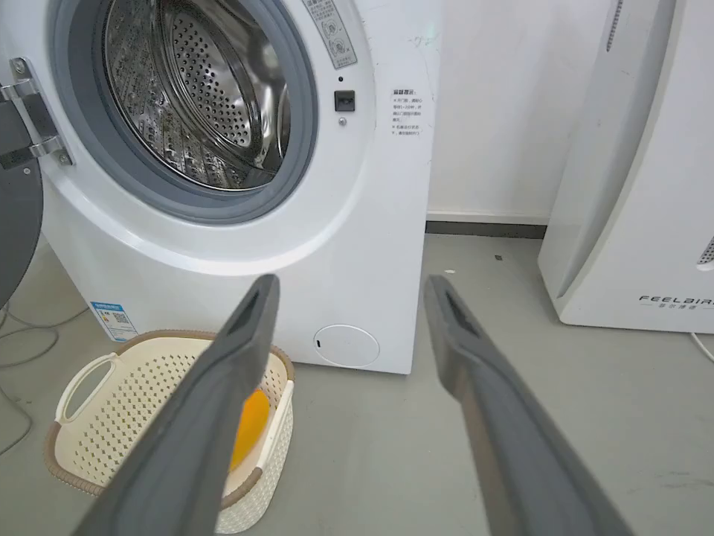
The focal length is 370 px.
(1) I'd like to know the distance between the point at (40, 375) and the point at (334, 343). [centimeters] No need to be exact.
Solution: 62 centimeters
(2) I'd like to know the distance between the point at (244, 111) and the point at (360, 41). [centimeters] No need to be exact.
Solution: 51 centimeters
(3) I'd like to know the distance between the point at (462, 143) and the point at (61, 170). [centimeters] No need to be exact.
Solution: 79 centimeters
